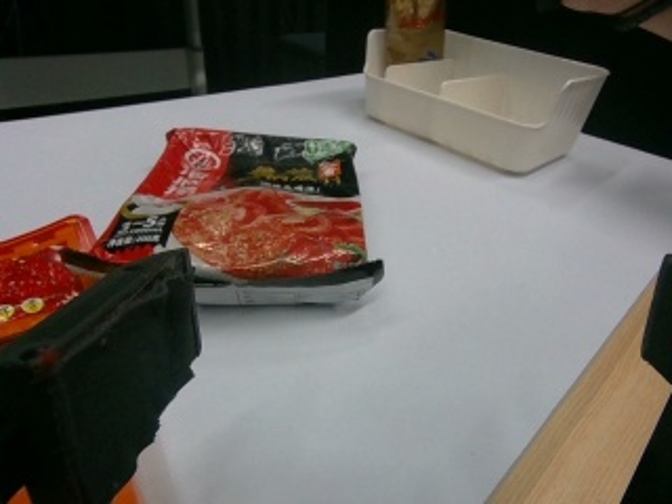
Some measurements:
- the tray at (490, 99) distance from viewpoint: 51.1 cm
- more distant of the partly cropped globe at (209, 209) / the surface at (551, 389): Not in this picture
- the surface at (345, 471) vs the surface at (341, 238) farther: The surface at (341, 238)
